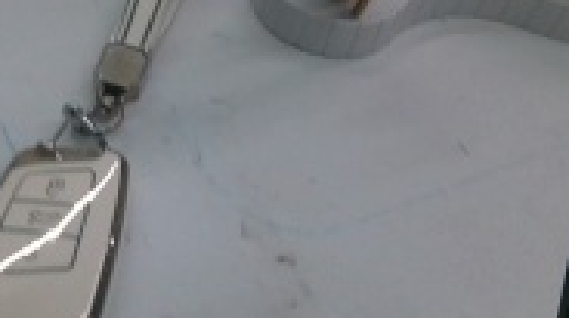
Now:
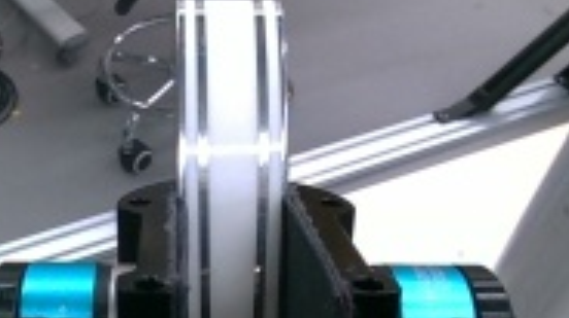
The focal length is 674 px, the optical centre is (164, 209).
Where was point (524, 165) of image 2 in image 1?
out of view
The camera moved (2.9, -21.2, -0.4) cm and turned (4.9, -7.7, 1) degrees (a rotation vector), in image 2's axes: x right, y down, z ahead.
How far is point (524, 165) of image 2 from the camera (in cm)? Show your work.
In image 1: out of view, so can't triangulate
Estimated depth ≈ 44.7 cm
